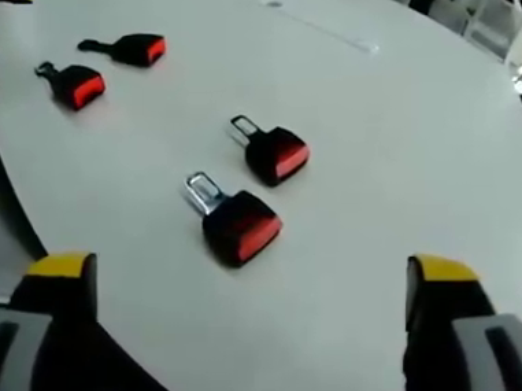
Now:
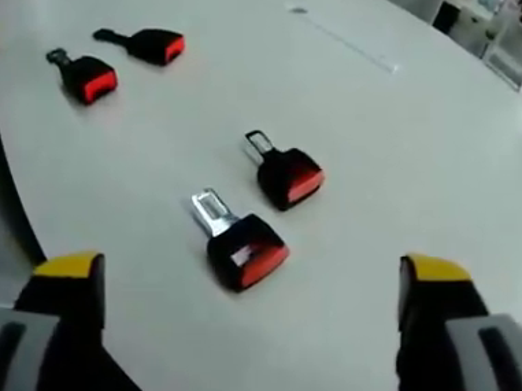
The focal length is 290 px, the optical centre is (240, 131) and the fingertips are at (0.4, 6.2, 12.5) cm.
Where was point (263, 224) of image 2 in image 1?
[255, 199]
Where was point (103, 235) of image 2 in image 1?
[100, 226]
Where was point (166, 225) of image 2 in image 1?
[160, 211]
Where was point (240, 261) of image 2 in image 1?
[235, 236]
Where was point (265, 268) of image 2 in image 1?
[260, 241]
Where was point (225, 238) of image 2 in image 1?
[218, 215]
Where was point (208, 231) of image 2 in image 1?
[201, 210]
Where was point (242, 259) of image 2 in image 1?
[237, 234]
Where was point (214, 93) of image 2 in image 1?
[197, 87]
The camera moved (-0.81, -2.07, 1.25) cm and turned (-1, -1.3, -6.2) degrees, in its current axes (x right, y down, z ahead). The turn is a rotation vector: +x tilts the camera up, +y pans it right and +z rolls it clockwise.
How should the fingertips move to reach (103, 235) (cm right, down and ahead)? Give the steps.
In image 1: (100, 226)
Lens distortion: too large to triangulate
Depth ≈ 20.7 cm
Right of the camera ≈ -11.1 cm
Down from the camera ≈ 8.4 cm
Offset = (right, down, depth) − fingertips = (-11.1, 8.4, 20.7) − (0.4, 6.2, 12.5) = (-11.5, 2.2, 8.2) cm
Would closing now pinch that exact spot? no
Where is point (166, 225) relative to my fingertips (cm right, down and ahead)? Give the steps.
In image 1: (160, 211)
Lens distortion: too large to triangulate
Depth ≈ 22.6 cm
Right of the camera ≈ -6.1 cm
Down from the camera ≈ 7.8 cm
Offset = (right, down, depth) − fingertips = (-6.1, 7.8, 22.6) − (0.4, 6.2, 12.5) = (-6.5, 1.6, 10.1) cm
Would closing now pinch that exact spot? no
